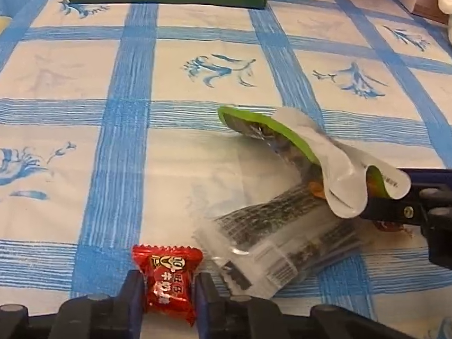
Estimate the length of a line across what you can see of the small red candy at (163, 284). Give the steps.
Actual size ≈ 2.7 cm
Edge pixels: (160, 311), (168, 245)
Size in the image = √((168 − 160)² + (311 − 245)²) = 66 px
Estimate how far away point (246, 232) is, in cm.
16.8
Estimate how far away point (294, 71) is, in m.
0.289
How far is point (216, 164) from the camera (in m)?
0.222
